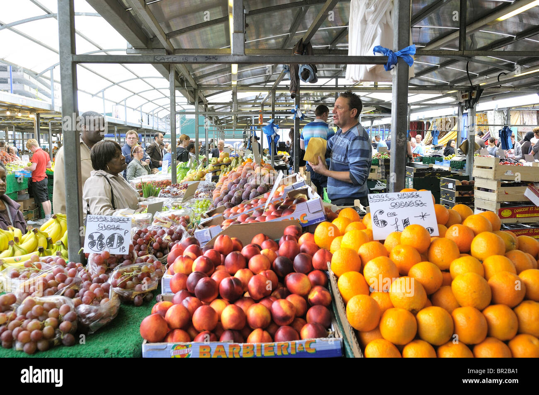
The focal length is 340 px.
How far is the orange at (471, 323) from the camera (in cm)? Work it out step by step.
Endpoints: (469, 306), (469, 345)
Physical size ≈ 13.7 cm
Apparent size = 345 - 306 = 39 px
Depth = focal length · physical size / apparent size = 340 · 13.7 / 39 = 119.4 cm
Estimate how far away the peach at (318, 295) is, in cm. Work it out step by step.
Endpoints: (307, 296), (331, 296)
Physical size ≈ 9.7 cm
Apparent size = 331 - 307 = 24 px
Depth = focal length · physical size / apparent size = 340 · 9.7 / 24 = 137.4 cm
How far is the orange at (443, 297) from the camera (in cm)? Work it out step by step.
Endpoints: (440, 288), (451, 313)
Physical size ≈ 10.9 cm
Apparent size = √((451 - 440)² + (313 - 288)²) = 27 px
Depth = focal length · physical size / apparent size = 340 · 10.9 / 27 = 137.3 cm
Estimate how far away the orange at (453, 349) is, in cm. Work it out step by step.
Endpoints: (436, 352), (472, 352)
Physical size ≈ 12.3 cm
Apparent size = 472 - 436 = 36 px
Depth = focal length · physical size / apparent size = 340 · 12.3 / 36 = 116.2 cm
